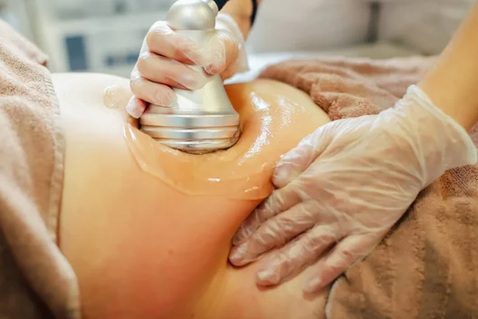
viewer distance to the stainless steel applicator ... 663mm
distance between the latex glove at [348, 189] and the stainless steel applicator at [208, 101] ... 140mm
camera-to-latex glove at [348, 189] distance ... 640mm
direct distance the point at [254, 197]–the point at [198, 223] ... 55mm
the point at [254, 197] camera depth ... 658mm
